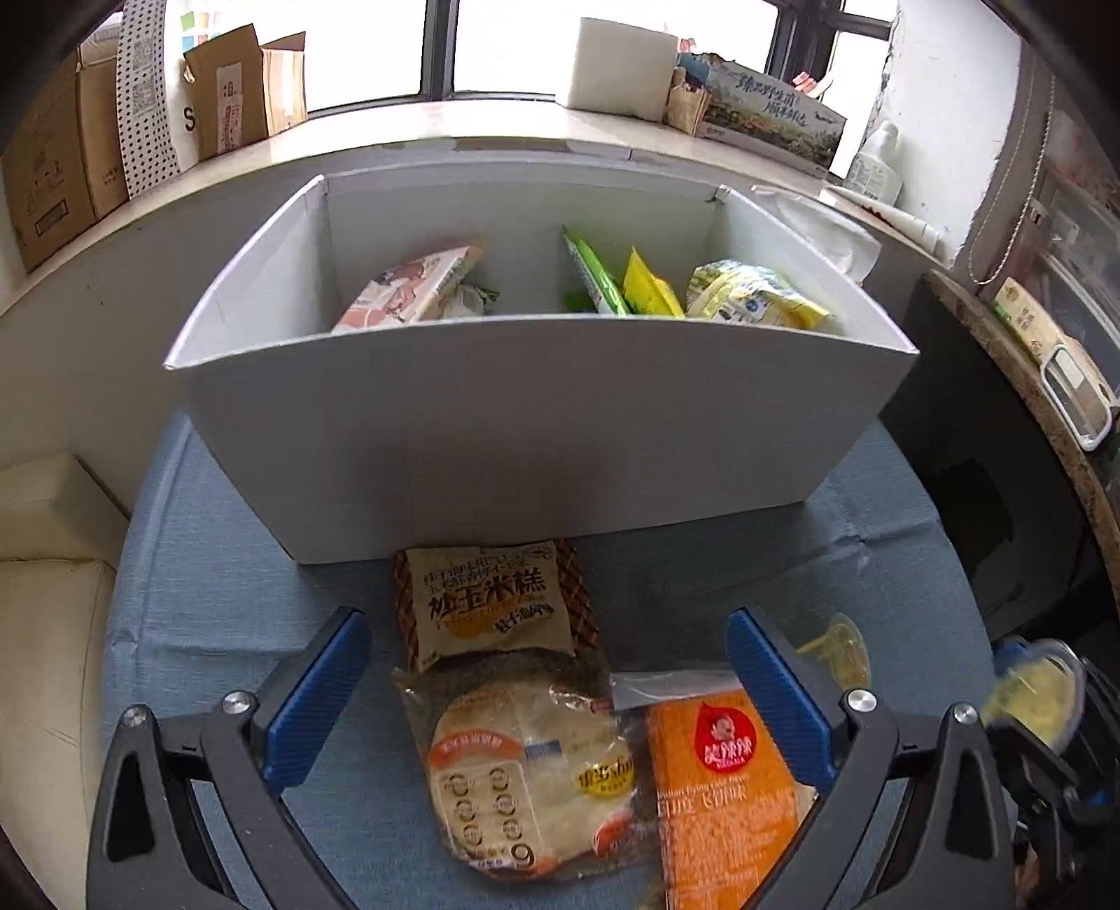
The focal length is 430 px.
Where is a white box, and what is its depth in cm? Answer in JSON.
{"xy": [532, 434], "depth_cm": 13.4}
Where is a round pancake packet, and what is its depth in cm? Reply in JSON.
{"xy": [532, 763], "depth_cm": 12.5}
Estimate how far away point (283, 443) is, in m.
0.114
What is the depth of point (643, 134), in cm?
34.8
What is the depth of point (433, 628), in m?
0.152
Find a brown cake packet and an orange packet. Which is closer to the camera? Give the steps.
Brown cake packet: pixel (490, 609), depth ≈ 15.9 cm
Orange packet: pixel (721, 777), depth ≈ 11.8 cm
Comparison: 11.8 < 15.9
Closer: orange packet
